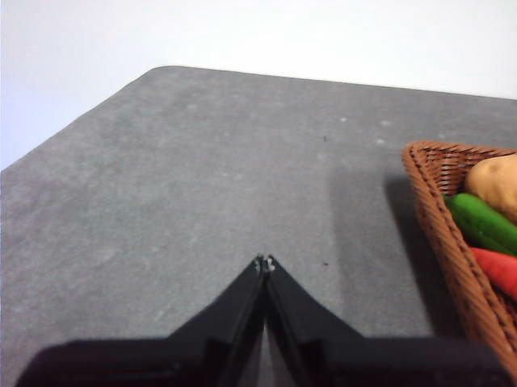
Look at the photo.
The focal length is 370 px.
Q1. Which way should the wicker basket near <441, 214> slide to get farther from the centre of the photo, right or left?
A1. Right.

Q2. In a Cartesian frame with y pointing up over the image, would subtracting the y of the tan potato near <499, 179> from the y of the carrot near <496, 270> give a negative or positive number?
A2. Negative.

Q3. If the image is revealed gradually from the bottom up, which of the carrot near <496, 270> or the tan potato near <499, 179> appears first?
A3. The carrot.

